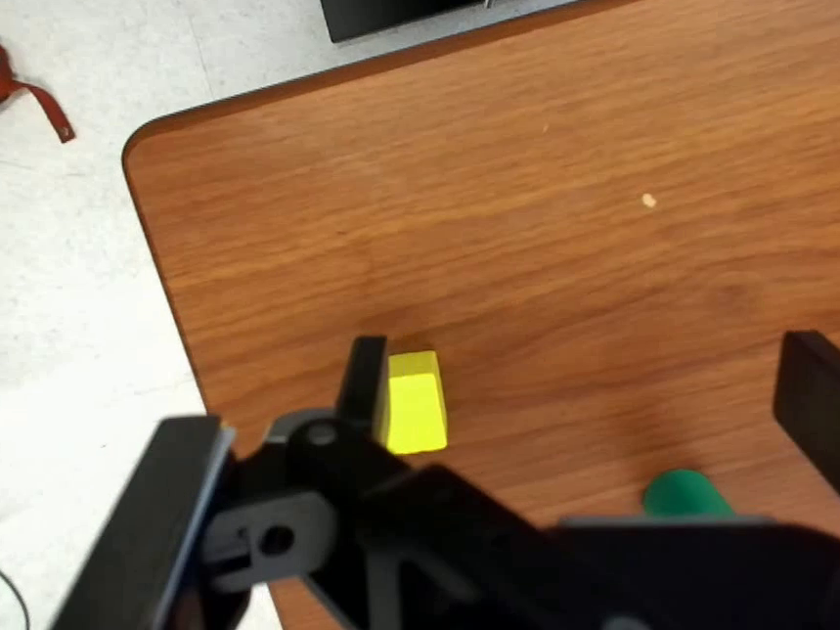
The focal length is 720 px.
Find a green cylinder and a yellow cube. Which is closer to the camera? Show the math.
Green cylinder: pixel (686, 496), depth ~ 28.3 cm
Yellow cube: pixel (419, 402), depth ~ 24.7 cm
Depths: 24.7 < 28.3
Closer to the camera: yellow cube
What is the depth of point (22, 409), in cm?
101.5
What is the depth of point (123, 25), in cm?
93.5
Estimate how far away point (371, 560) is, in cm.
9.5
